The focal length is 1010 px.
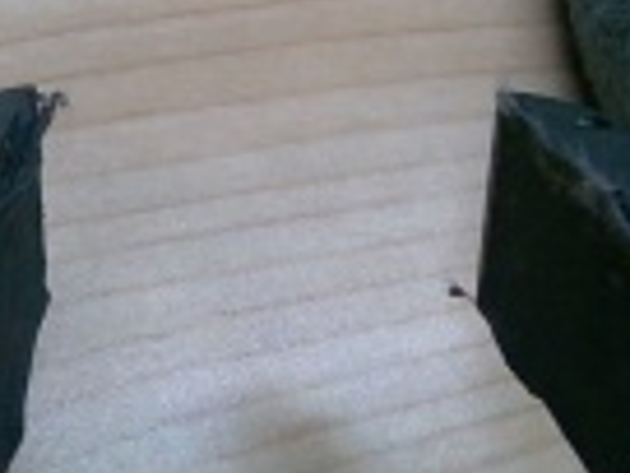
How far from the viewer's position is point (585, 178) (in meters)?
0.09

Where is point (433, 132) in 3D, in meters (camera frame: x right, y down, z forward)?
(0.017, -0.016, 0.154)

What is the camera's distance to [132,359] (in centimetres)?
11.6

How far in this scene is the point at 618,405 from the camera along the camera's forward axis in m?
0.08

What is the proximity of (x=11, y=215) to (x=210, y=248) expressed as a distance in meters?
0.05

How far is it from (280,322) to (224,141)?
27mm

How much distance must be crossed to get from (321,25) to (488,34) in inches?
1.21

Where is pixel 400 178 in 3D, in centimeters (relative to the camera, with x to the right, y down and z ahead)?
(1.2, -0.9, 14.7)

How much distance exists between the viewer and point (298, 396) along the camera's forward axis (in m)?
0.12

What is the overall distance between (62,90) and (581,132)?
0.228ft

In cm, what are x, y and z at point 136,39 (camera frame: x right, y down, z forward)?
(-2.6, -2.8, 14.1)

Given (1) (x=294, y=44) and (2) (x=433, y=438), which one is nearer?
(2) (x=433, y=438)

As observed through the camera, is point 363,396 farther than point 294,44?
No

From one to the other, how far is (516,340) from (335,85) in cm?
6.4

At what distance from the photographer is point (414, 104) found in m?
0.16

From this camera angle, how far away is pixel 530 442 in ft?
0.44

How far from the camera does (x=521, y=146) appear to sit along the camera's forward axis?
96 mm

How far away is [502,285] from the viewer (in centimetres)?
10.1

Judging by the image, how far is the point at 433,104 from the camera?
157 millimetres
